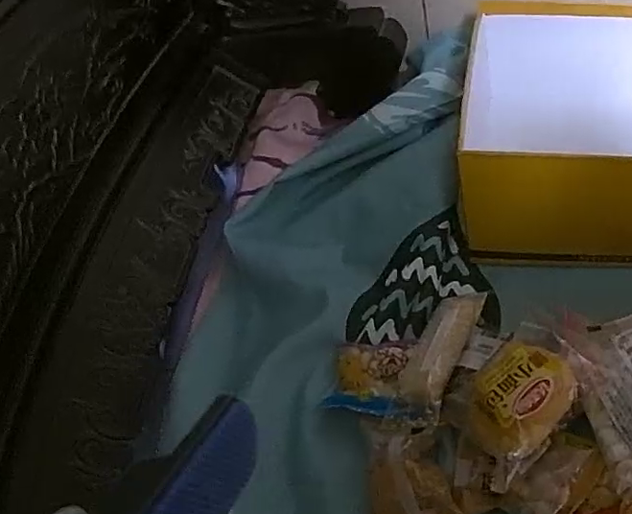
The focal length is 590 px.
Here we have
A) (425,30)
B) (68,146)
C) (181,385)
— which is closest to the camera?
(68,146)

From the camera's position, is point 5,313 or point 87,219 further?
point 87,219

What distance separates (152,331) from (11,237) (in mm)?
132

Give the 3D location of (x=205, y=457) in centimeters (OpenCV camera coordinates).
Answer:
(-2.0, 3.3, 9.5)

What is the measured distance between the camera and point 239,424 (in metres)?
0.106

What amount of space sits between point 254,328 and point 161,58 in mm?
254

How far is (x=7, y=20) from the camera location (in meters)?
0.333

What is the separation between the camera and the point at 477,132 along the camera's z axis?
0.463 m

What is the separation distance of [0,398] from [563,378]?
13.74 inches

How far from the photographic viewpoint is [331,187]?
548 millimetres

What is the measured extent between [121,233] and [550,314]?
33.8 centimetres

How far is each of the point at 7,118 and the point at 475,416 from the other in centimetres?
35.1

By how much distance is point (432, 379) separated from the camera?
0.383 metres

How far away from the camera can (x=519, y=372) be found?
0.325 meters

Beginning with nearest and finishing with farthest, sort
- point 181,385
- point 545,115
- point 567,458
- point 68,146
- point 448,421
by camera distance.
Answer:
point 567,458 → point 448,421 → point 68,146 → point 181,385 → point 545,115

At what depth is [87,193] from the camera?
42.6 cm

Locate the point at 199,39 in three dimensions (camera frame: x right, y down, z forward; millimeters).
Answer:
(-128, -214, 568)

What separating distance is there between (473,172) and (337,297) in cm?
15.2

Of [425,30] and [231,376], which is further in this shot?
[425,30]

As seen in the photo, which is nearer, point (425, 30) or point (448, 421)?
point (448, 421)

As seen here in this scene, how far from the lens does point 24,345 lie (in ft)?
1.167

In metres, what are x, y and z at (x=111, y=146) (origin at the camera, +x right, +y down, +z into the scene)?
(-0.169, -0.084, 0.453)

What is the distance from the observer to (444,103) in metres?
0.553
